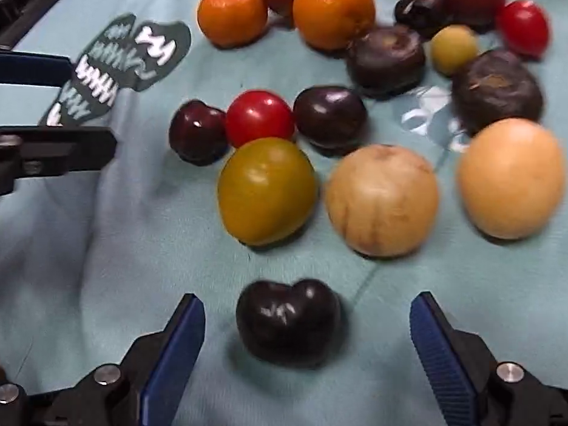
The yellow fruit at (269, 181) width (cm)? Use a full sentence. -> The real-world width of the yellow fruit at (269, 181) is close to 3.8 cm.
